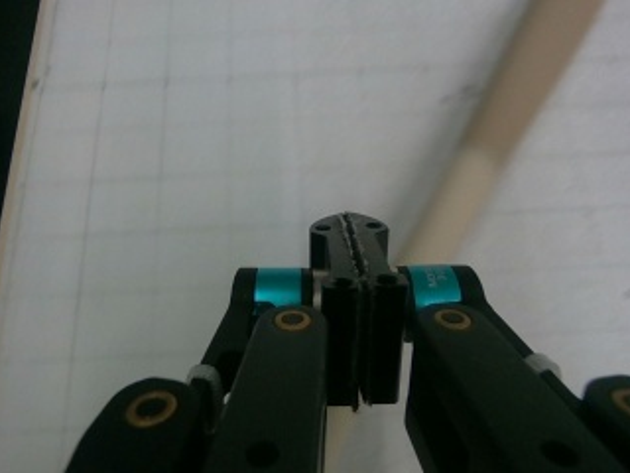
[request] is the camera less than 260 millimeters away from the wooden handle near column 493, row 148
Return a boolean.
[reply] True
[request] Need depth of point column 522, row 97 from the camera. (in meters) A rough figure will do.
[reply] 0.16 meters.
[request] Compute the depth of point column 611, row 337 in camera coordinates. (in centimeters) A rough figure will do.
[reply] 13 centimeters.
